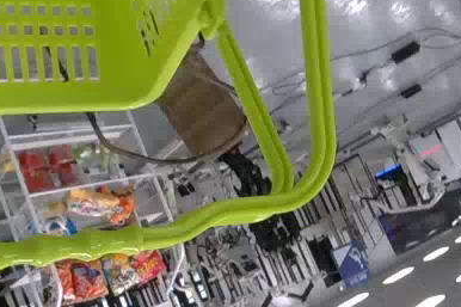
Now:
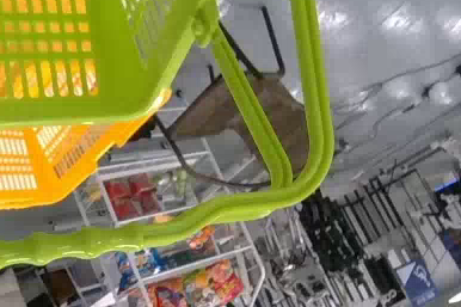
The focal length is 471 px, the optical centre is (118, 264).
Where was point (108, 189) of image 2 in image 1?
[21, 159]
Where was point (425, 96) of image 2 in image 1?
[363, 81]
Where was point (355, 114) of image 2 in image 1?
[294, 94]
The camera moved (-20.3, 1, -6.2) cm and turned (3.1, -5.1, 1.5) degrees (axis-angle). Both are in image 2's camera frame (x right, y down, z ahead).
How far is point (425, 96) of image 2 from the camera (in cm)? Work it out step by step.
In image 1: (363, 81)
Lens distortion: too large to triangulate
Depth ≈ 428.1 cm
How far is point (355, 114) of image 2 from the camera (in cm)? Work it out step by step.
In image 1: (294, 94)
Lens distortion: small
Without the rotation = (294, 94) rotated by (-3.1, 5.1, -1.5) degrees = (335, 111)
Disparity in x = 335 - 355 = -20 px
Pixels from centre = 335 - 118 = 217 px
Depth = (focal length * move right - pixels from centre * move ahead) / disparity = (471 * (-20.3) - 217 * (-6.2)) / (-20) = (-9561.3 - (-1345.4)) / (-20) = -8215.9 / (-20) = 410.8 cm
